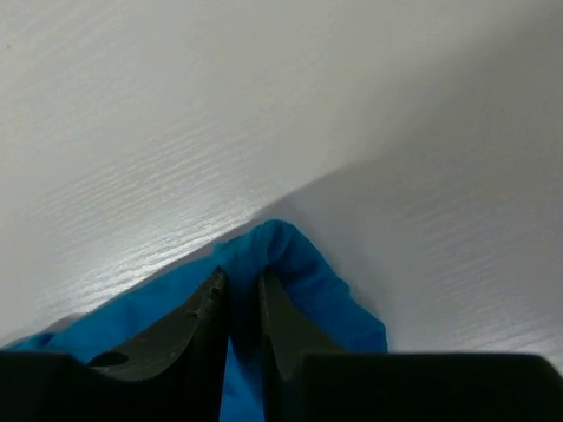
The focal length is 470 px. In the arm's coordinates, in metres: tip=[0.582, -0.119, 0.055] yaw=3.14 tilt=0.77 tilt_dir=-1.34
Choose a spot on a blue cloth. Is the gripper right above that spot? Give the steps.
Blue cloth: pixel (276, 246)
Spot straight below the gripper: (244, 273)
Error right in the image ≈ 0.009 m
Error up in the image ≈ 0.007 m
Image right, in the arm's axes = (cos(yaw), sin(yaw)) = (cos(3.14), sin(3.14)) = (-1.000, 0.002)
Image up, in the arm's axes = (-sin(yaw), cos(yaw)) = (-0.002, -1.000)
Move = error right × image right + error up × image up = 0.009 × (-1.000, 0.002) + 0.007 × (-0.002, -1.000) = (-0.009, -0.007) m
New position = tip + move = (0.582, -0.119) + (-0.009, -0.007) = (0.573, -0.126) m
Distance to move = √((-0.009)² + (-0.007)²) = 0.011 m
Lined up (within 0.02 m)? 0.011 < 0.02, so yes
